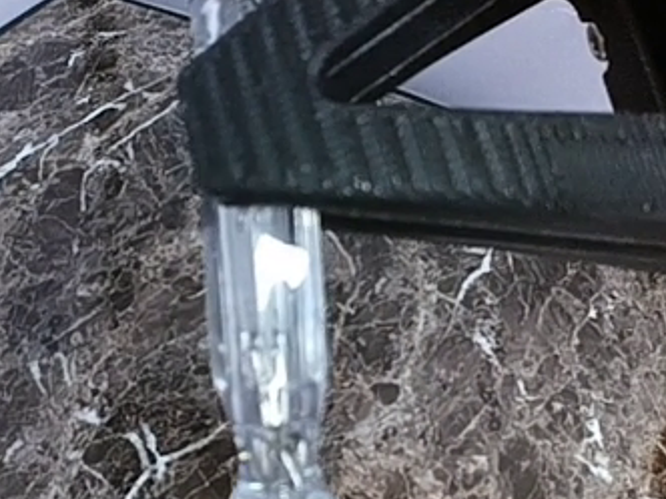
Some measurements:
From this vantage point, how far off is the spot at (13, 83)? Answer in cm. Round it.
The camera is 54 cm from the spot at (13, 83).

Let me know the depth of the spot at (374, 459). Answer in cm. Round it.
About 37 cm.

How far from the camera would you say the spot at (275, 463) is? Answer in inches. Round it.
Its depth is about 3 in.

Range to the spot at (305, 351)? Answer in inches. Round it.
About 3 in.

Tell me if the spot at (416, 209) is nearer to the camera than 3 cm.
no

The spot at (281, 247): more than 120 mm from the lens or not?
no

